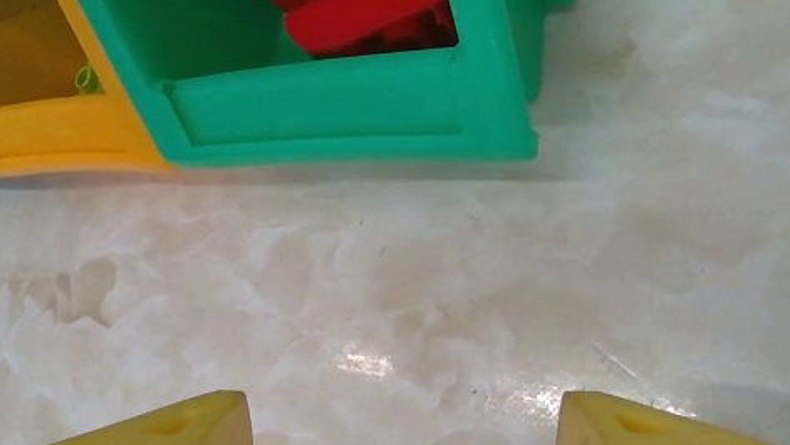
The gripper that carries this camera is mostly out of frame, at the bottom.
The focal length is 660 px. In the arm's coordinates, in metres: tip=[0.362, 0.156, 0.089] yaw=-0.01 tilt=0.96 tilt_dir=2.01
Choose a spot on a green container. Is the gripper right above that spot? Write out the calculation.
Green container: pixel (223, 91)
Spot straight below the gripper: (578, 428)
Error right in the picture ~ -0.075 m
Error up in the picture ~ 0.089 m
Picture right, in the arm's axes = (cos(yaw), sin(yaw)) = (cos(-0.01), sin(-0.01)) = (1.000, -0.010)
Picture up, in the arm's axes = (-sin(yaw), cos(yaw)) = (0.010, 1.000)
Move = error right * picture right + error up * picture up = -0.075 * (1.000, -0.010) + 0.089 * (0.010, 1.000) = (-0.074, 0.090) m
Target = tip + move = (0.362, 0.156) + (-0.074, 0.090) = (0.288, 0.246) m
Distance to move = sqrt((-0.074)**2 + 0.090**2) = 0.117 m
Lined up (within 0.02 m)? 0.117 >= 0.02, so no
